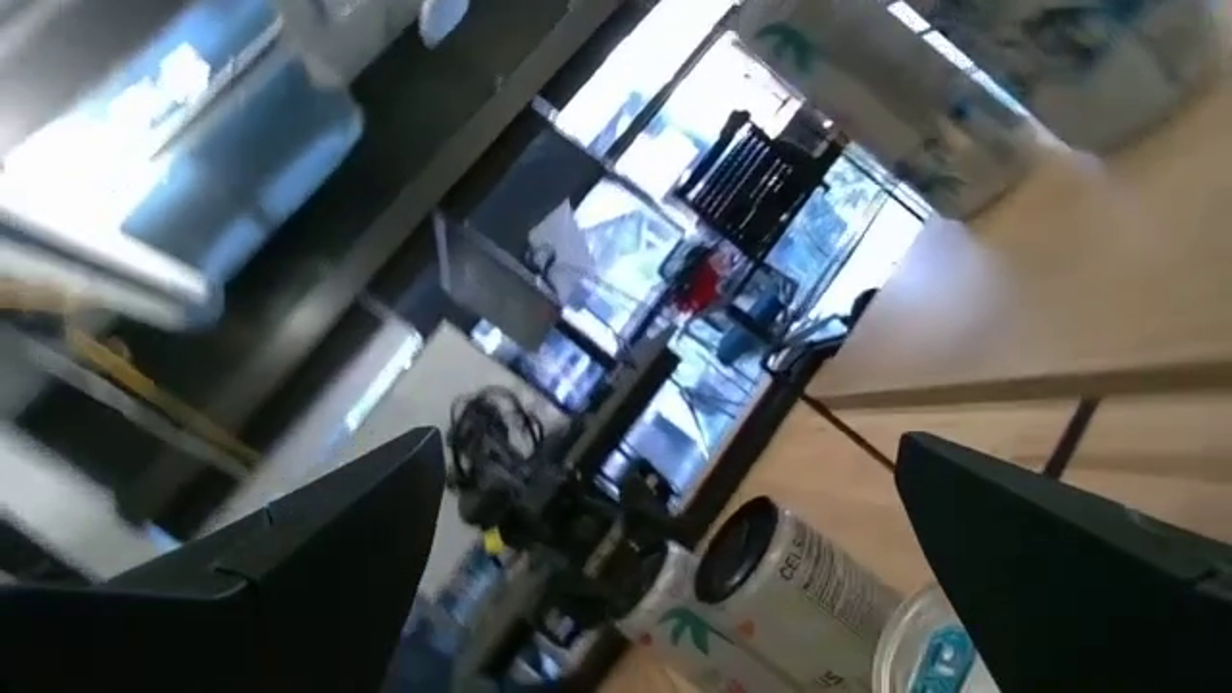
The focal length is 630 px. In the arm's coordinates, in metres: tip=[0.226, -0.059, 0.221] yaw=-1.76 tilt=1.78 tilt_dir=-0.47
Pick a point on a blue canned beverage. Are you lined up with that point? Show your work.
Blue canned beverage: at (905, 102)
Spot straight below the gripper: below the picture
Gap right in the picture ≈ 0.175 m
Gap up in the picture ≈ 0.179 m
Picture right, in the arm's axes = (cos(yaw), sin(yaw)) = (cos(-1.76), sin(-1.76)) = (-0.188, -0.982)
Picture up, in the arm's axes = (-sin(yaw), cos(yaw)) = (0.982, -0.188)
Move = gap right × picture right + gap up × picture up = 0.175 × (-0.188, -0.982) + 0.179 × (0.982, -0.188) = (0.143, -0.206) m
New position = tip + move = (0.226, -0.059) + (0.143, -0.206) = (0.369, -0.265) m
Length of the move = √(0.143² + (-0.206)²) = 0.251 m
Lined up (within 0.02 m)? 0.251 ≥ 0.02, so no
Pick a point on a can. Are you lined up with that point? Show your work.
Can: at (790, 590)
Spot straight below the gripper: below the picture
Gap right in the picture ≈ -0.029 m
Gap up in the picture ≈ 0.135 m
Picture right, in the arm's axes = (cos(yaw), sin(yaw)) = (cos(-1.76), sin(-1.76)) = (-0.188, -0.982)
Picture up, in the arm's axes = (-sin(yaw), cos(yaw)) = (0.982, -0.188)
Move = gap right × picture right + gap up × picture up = -0.029 × (-0.188, -0.982) + 0.135 × (0.982, -0.188) = (0.138, 0.003) m
New position = tip + move = (0.226, -0.059) + (0.138, 0.003) = (0.364, -0.056) m
Length of the move = √(0.138² + 0.003²) = 0.138 m
Lined up (within 0.02 m)? 0.138 ≥ 0.02, so no
